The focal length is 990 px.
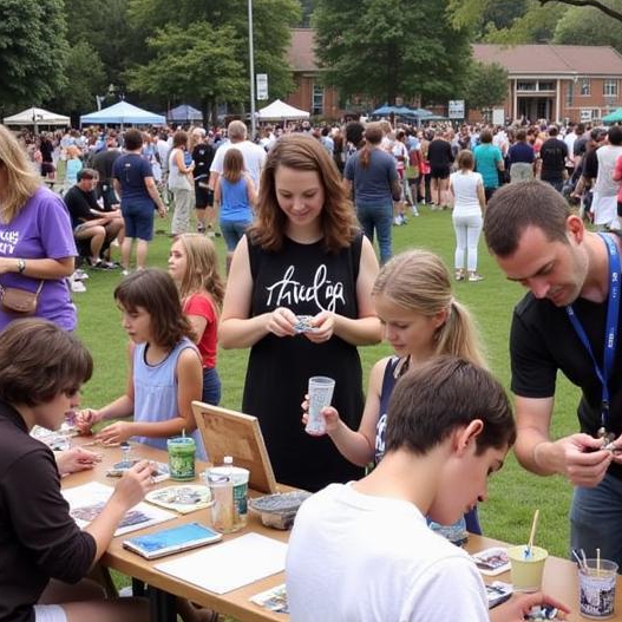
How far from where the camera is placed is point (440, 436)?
1.74 m

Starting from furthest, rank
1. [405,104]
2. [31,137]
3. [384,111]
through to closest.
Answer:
[405,104], [384,111], [31,137]

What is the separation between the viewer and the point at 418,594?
5.15 ft

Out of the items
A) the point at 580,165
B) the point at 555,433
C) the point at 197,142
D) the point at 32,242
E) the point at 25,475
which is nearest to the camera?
the point at 25,475

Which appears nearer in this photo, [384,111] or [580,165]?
[580,165]

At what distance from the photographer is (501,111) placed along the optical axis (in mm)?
62846

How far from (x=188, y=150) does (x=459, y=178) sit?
6.56m

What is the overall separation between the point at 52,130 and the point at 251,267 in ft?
129

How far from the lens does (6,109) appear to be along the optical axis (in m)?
37.0

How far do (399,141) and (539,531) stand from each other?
57.3ft

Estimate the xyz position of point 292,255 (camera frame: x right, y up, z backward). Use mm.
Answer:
(-65, 196, -3557)

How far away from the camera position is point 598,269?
268cm

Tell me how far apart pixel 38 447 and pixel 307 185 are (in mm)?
1270

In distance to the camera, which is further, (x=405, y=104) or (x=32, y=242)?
(x=405, y=104)

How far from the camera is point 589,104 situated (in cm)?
7107

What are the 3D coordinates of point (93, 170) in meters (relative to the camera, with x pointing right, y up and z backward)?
(-2.95, 1.91, -13.81)

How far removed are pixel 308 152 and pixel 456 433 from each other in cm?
184

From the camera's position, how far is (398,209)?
62.7 ft

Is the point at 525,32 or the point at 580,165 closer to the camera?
the point at 580,165

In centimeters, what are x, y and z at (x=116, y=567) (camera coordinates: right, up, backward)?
(-57, -76, -291)

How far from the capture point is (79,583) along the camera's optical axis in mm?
3523

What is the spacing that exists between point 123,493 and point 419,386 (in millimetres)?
1461

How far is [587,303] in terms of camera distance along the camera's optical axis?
2746 millimetres
